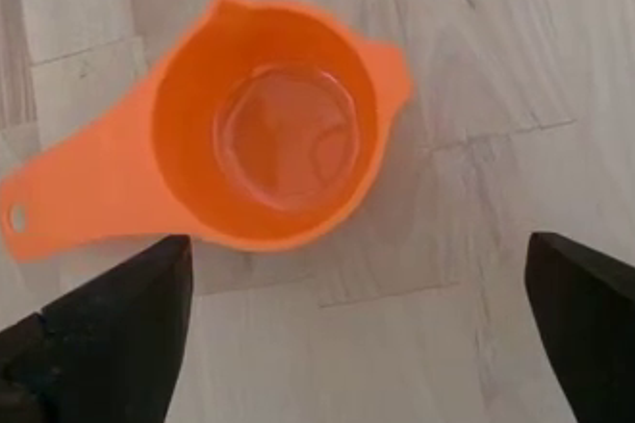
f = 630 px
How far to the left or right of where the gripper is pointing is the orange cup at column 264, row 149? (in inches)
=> 0.9 inches left
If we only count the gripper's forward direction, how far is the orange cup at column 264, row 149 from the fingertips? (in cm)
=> ~10.5 centimetres
